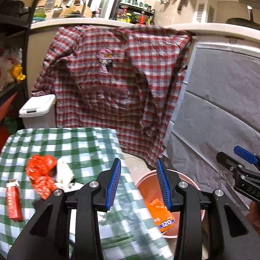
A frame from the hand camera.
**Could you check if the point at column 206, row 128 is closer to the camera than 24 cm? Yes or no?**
No

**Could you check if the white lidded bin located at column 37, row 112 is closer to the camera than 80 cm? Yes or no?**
Yes

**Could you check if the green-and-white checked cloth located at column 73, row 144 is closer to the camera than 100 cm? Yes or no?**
Yes

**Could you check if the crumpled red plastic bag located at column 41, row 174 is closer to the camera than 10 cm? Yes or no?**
No

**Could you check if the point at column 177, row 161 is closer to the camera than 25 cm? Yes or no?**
No

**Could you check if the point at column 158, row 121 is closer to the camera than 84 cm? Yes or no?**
Yes

